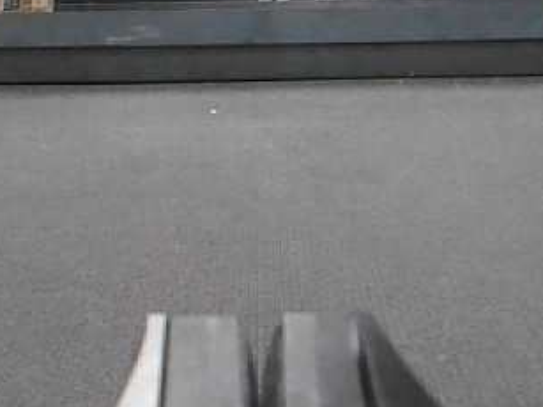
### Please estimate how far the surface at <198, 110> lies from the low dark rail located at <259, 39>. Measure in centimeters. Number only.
12.1

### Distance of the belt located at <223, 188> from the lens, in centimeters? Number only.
62.4

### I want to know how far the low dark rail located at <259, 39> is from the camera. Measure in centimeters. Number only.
88.1

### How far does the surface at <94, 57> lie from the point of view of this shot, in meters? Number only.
0.897

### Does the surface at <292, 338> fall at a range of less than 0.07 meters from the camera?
No.

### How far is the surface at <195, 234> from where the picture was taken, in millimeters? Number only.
551

